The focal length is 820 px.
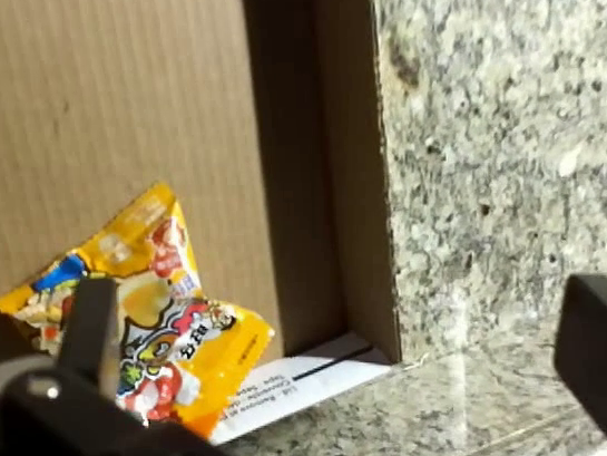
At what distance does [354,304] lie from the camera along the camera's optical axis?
41.4cm

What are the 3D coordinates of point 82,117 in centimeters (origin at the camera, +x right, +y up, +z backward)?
(-9.0, 4.5, -32.5)

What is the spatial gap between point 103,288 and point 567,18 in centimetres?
37.3

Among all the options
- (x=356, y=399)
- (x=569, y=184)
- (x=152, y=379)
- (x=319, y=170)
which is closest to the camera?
(x=152, y=379)

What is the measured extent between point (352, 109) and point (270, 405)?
0.467 feet

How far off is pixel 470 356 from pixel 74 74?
27.5cm

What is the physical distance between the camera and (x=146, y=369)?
328 mm

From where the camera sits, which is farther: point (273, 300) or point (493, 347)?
point (493, 347)

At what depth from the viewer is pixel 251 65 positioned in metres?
0.358

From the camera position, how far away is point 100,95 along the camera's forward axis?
32.6 cm

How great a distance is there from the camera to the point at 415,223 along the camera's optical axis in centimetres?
43.9

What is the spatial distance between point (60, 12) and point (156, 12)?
4.0 cm

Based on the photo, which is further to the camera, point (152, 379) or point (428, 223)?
point (428, 223)

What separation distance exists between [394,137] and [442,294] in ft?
0.323

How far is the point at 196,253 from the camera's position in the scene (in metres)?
0.368

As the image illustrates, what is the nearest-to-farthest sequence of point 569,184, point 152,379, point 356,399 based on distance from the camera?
1. point 152,379
2. point 356,399
3. point 569,184

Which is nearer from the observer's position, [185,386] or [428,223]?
[185,386]

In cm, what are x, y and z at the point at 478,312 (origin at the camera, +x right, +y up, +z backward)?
(9.7, -4.8, -48.0)

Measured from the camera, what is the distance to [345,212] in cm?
39.1

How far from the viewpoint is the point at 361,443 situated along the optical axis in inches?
15.81

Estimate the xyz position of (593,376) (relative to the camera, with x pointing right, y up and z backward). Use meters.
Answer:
(0.052, -0.027, -0.158)

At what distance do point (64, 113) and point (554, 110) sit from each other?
10.78 inches

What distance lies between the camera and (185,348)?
0.337 meters
